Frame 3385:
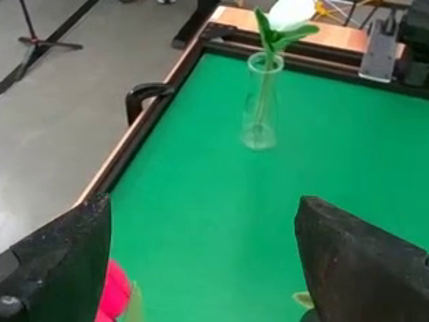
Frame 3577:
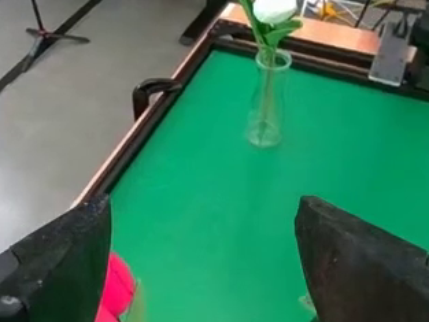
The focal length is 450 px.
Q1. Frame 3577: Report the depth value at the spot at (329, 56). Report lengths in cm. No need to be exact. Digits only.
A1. 81

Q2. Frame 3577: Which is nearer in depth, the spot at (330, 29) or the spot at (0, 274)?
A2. spot at (0, 274)

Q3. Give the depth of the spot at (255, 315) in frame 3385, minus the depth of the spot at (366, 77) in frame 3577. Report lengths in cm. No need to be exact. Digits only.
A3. -25

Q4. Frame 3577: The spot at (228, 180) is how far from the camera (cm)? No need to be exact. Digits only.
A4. 63

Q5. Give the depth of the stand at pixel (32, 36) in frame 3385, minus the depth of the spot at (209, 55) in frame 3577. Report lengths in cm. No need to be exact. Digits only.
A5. 138

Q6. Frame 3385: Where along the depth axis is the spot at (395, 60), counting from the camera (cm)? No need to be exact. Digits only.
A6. 78

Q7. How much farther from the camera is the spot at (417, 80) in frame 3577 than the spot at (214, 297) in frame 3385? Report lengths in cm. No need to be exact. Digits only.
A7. 22

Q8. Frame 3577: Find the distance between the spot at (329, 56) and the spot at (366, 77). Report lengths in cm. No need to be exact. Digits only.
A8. 8

